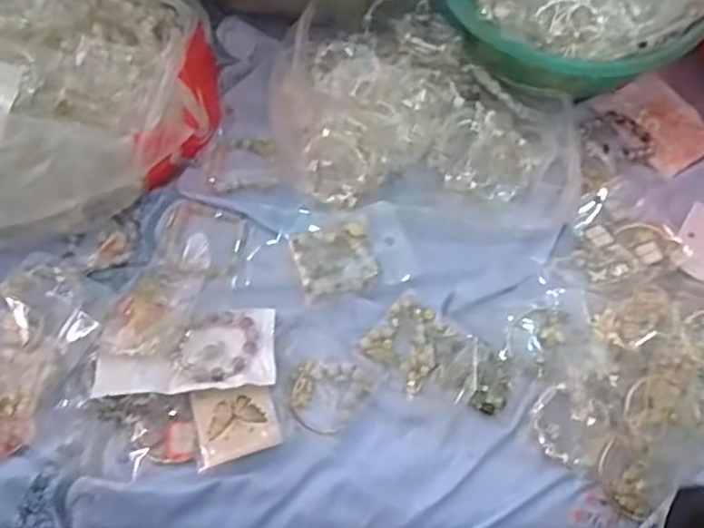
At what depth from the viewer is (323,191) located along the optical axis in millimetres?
542

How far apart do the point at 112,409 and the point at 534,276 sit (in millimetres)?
334

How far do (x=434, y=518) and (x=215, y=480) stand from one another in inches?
5.90

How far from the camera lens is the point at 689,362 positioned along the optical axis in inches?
18.73

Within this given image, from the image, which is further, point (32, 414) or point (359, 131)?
point (359, 131)

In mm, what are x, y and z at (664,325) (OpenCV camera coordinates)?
(236, 46, 485)

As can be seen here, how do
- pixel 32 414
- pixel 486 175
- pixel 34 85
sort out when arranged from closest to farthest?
pixel 32 414 < pixel 34 85 < pixel 486 175

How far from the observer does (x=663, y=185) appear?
570 mm

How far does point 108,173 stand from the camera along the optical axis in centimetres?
49.4

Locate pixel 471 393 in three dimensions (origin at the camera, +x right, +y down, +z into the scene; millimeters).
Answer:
(88, 95, 474)

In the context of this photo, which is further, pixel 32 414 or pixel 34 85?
pixel 34 85

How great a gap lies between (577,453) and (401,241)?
20.5 centimetres

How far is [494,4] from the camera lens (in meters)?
0.517

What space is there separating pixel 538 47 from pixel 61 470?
0.479m

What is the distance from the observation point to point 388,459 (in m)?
0.448

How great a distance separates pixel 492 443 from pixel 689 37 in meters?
0.357

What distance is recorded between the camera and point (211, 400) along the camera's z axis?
450 mm

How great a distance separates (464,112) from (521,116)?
55 millimetres

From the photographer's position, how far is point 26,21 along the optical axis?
51.1 cm

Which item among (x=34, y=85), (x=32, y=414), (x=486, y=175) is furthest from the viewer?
(x=486, y=175)

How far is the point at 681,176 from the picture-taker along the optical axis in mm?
575

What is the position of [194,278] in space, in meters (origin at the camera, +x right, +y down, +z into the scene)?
(-0.119, 0.011, 0.488)
